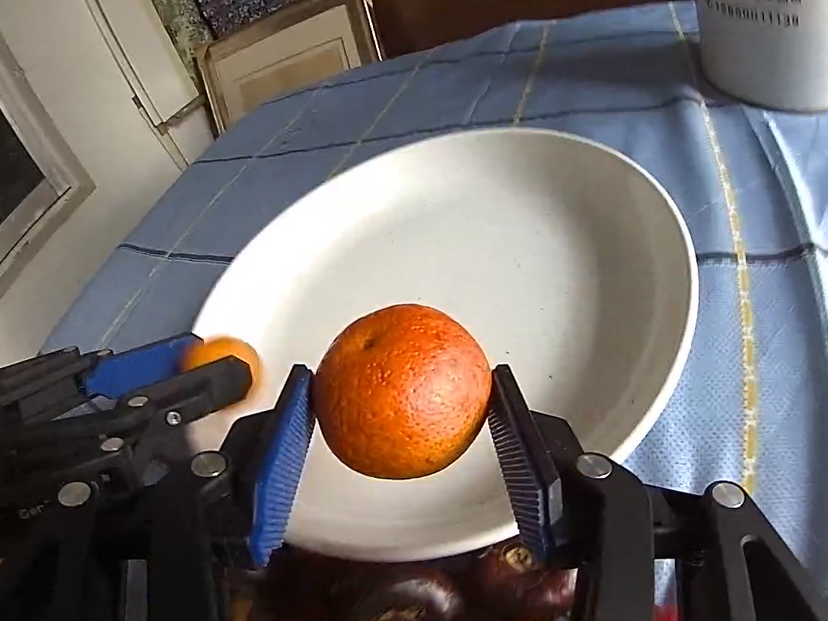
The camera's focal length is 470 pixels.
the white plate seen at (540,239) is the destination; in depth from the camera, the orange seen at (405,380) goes farther
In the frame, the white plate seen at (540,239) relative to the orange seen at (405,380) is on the right.
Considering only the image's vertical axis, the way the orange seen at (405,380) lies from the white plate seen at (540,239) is down.
